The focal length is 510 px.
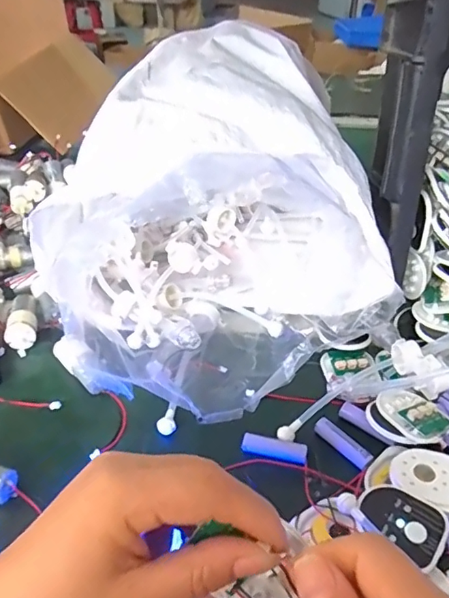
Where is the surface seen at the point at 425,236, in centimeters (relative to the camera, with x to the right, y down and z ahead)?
(19.2, -5.9, 48.3)

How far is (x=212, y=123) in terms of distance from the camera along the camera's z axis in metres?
0.480

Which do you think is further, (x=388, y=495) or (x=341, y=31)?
(x=341, y=31)

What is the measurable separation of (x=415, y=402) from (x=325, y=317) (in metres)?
0.118

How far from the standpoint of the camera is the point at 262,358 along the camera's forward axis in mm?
467

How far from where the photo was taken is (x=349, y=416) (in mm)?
417

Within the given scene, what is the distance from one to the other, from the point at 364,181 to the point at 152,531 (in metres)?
0.408

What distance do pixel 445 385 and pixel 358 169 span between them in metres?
0.230

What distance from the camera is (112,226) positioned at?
0.494 metres

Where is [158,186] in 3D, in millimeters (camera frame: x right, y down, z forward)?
(-55, -94, 424)

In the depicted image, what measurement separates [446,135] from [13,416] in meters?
0.478

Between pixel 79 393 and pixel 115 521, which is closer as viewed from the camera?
pixel 115 521

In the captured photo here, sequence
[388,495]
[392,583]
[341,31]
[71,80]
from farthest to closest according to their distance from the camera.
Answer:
[341,31], [71,80], [388,495], [392,583]

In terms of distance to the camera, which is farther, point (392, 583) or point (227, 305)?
point (227, 305)

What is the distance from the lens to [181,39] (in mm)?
651

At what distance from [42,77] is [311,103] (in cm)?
51.5

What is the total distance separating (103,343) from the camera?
0.395 meters

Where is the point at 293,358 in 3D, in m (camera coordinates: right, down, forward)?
(0.060, 0.052, 0.439)

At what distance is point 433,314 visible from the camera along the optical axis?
471mm

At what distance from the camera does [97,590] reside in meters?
0.189

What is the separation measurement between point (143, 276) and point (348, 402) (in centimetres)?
22.2

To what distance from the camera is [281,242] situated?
0.548 m

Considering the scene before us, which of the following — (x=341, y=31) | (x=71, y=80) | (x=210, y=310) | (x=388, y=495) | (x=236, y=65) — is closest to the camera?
(x=388, y=495)
